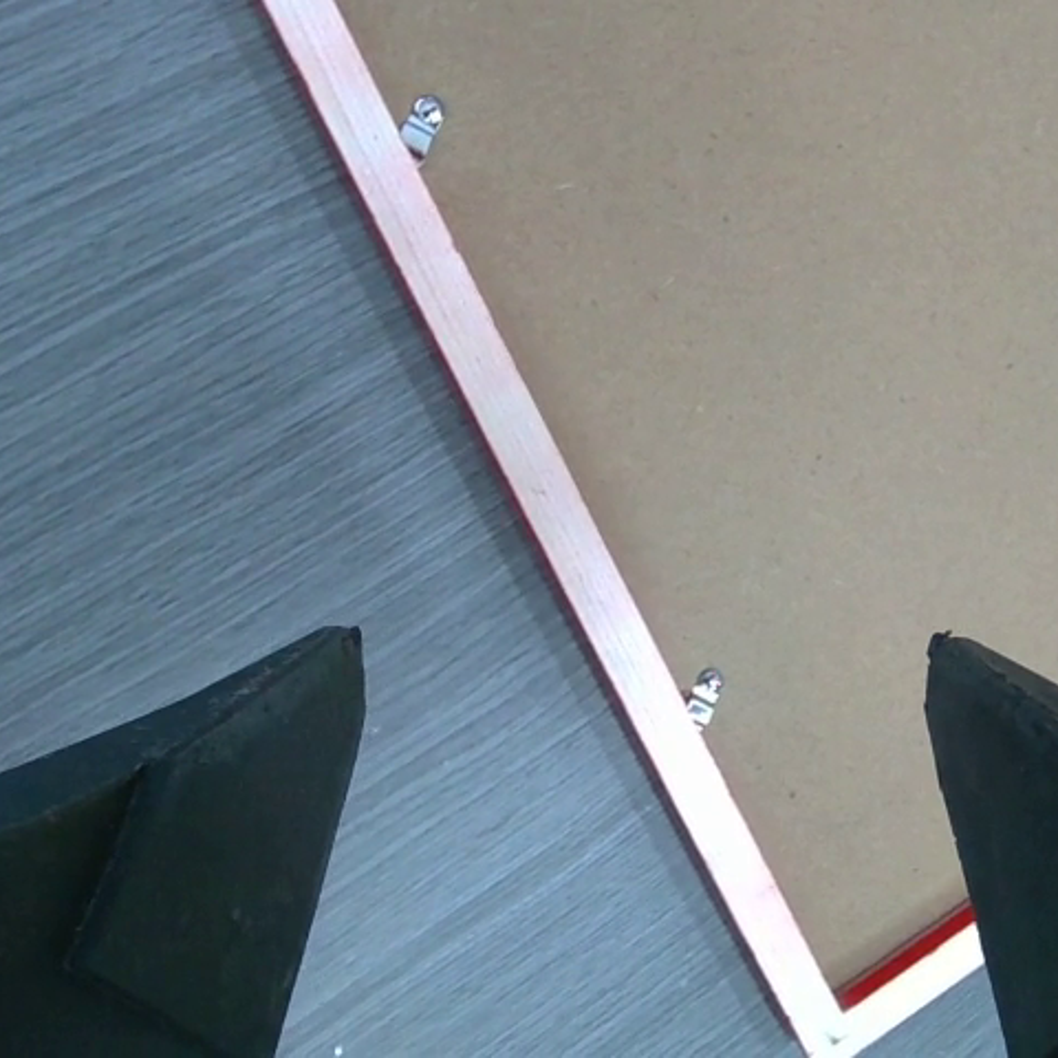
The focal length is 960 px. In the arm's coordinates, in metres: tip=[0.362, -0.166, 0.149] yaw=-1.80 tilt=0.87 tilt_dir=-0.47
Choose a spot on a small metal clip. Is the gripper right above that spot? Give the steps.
Small metal clip: pixel (422, 122)
Going straight down, the gripper lands at: (524, 580)
Gap right in the picture ~ -0.029 m
Gap up in the picture ~ 0.121 m
Picture right, in the arm's axes = (cos(yaw), sin(yaw)) = (cos(-1.80), sin(-1.80)) = (-0.227, -0.974)
Picture up, in the arm's axes = (-sin(yaw), cos(yaw)) = (0.974, -0.227)
Move = gap right * picture right + gap up * picture up = -0.029 * (-0.227, -0.974) + 0.121 * (0.974, -0.227) = (0.124, 0.001) m
New position = tip + move = (0.362, -0.166) + (0.124, 0.001) = (0.486, -0.165) m
Length of the move = sqrt(0.124**2 + 0.001**2) = 0.124 m
Lined up (within 0.02 m)? 0.124 >= 0.02, so no
